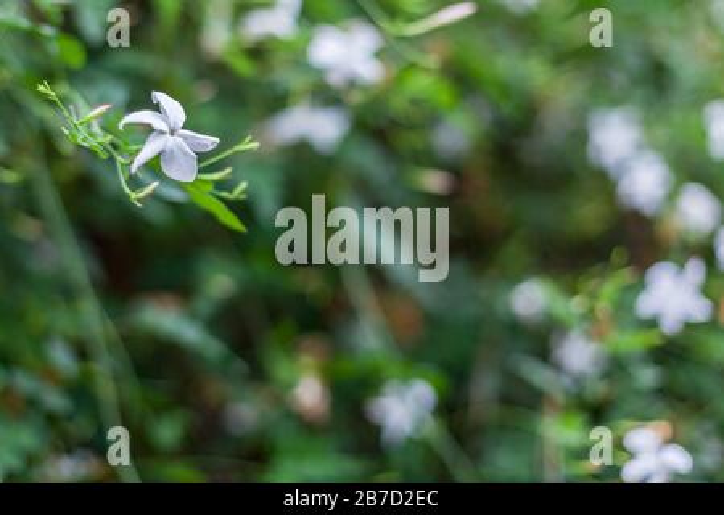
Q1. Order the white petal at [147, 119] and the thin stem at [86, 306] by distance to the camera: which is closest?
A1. the white petal

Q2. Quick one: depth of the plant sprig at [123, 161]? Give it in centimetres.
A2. 48.1 centimetres

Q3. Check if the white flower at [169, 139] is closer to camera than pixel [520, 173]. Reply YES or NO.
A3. YES

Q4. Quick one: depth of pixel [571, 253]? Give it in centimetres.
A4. 89.2 centimetres

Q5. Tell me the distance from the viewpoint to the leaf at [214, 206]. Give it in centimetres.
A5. 49.0 centimetres

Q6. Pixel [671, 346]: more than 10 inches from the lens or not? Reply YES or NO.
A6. YES

